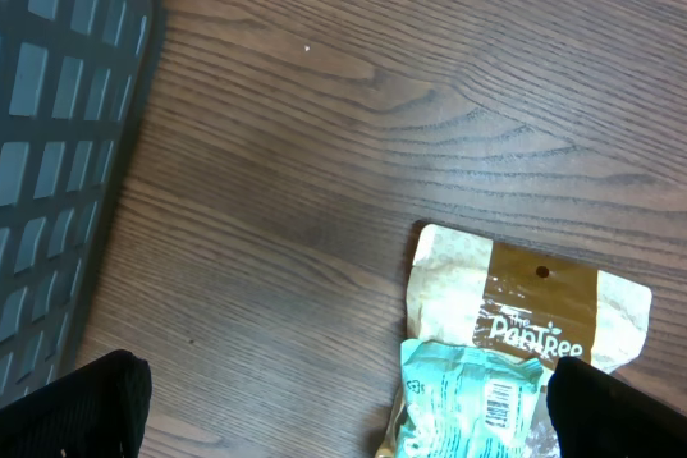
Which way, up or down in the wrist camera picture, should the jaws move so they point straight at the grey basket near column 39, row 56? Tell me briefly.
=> Up, in the camera frame.
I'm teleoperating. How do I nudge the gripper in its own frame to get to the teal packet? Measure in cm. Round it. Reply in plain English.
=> To get to the teal packet: 7 cm to the right, 12 cm down and 10 cm forward.
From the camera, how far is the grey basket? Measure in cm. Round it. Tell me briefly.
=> 15 cm, roughly.
